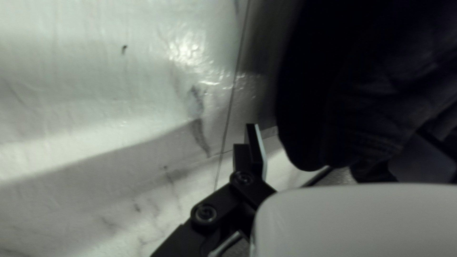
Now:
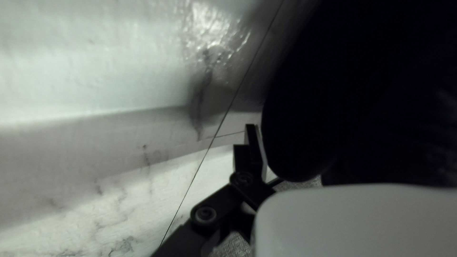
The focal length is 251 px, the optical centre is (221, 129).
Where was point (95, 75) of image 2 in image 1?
[120, 119]
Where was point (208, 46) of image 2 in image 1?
[194, 85]
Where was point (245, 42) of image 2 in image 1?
[222, 76]
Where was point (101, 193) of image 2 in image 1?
[139, 210]
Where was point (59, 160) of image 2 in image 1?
[105, 184]
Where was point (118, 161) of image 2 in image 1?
[147, 181]
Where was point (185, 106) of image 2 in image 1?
[189, 131]
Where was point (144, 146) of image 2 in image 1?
[165, 167]
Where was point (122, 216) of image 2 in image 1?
[160, 232]
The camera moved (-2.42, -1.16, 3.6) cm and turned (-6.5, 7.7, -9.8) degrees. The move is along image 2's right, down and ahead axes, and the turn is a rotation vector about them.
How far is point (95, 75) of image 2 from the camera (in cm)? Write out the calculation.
Match in image 1: (120, 119)
Lens distortion: small
With the camera's turn undone = (120, 119) rotated by (6.5, -7.7, 9.8) degrees = (83, 67)
Parallax in x = 83 − 95 = -12 px
Pixels from centre = 83 − 221 = -138 px
Depth = (focal length × move right − pixels from centre × move ahead) ÷ parallax = (251 × (-2.42) − (-138) × 3.6) ÷ (-12) = (-607.42 − (-496.8)) ÷ (-12) = -110.62 ÷ (-12) = 9.2 cm
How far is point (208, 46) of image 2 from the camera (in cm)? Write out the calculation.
Match in image 1: (194, 85)
Lens distortion: small
With the camera's turn undone = (194, 85) rotated by (6.5, -7.7, 9.8) degrees = (169, 46)
Parallax in x = 169 − 208 = -39 px
Pixels from centre = 169 − 221 = -52 px
Depth = (focal length × move right − pixels from centre × move ahead) ÷ parallax = (251 × (-2.42) − (-52) × 3.6) ÷ (-39) = (-607.42 − (-187.2)) ÷ (-39) = -420.22 ÷ (-39) = 10.8 cm
